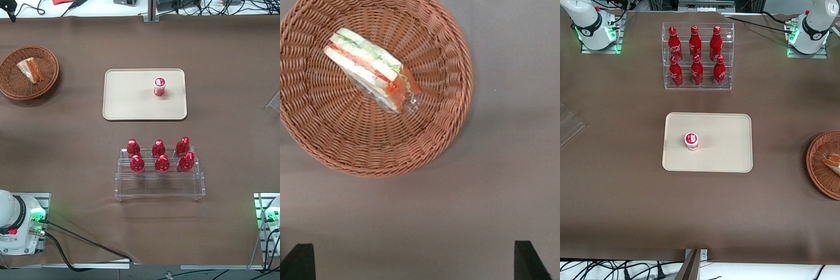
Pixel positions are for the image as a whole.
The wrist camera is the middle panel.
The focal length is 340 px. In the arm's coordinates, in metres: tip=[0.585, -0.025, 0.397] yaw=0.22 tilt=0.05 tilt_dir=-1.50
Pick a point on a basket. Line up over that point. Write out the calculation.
Basket: at (312, 114)
Spot straight below the gripper: (429, 105)
Offset right in the picture ≈ -0.187 m
Offset up in the picture ≈ -0.011 m
Picture right, in the arm's axes = (cos(yaw), sin(yaw)) = (cos(0.22), sin(0.22)) = (0.976, 0.218)
Picture up, in the arm's axes = (-sin(yaw), cos(yaw)) = (-0.218, 0.976)
Move = offset right * picture right + offset up * picture up = -0.187 * (0.976, 0.218) + (-0.011) * (-0.218, 0.976) = (-0.180, -0.052) m
Target = tip + move = (0.585, -0.025) + (-0.180, -0.052) = (0.405, -0.077) m
Distance to move = sqrt((-0.180)^2 + (-0.052)^2) = 0.187 m
Lined up before the move (within 0.02 m)? 0.187 >= 0.02, so no
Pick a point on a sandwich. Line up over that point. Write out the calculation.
Sandwich: at (369, 68)
Spot straight below the gripper: (429, 105)
Offset right in the picture ≈ -0.074 m
Offset up in the picture ≈ 0.064 m
Picture right, in the arm's axes = (cos(yaw), sin(yaw)) = (cos(0.22), sin(0.22)) = (0.976, 0.218)
Picture up, in the arm's axes = (-sin(yaw), cos(yaw)) = (-0.218, 0.976)
Move = offset right * picture right + offset up * picture up = -0.074 * (0.976, 0.218) + 0.064 * (-0.218, 0.976) = (-0.086, 0.046) m
Target = tip + move = (0.585, -0.025) + (-0.086, 0.046) = (0.499, 0.021) m
Distance to move = sqrt((-0.086)^2 + 0.046^2) = 0.098 m
Lined up before the move (within 0.02 m)? 0.098 >= 0.02, so no
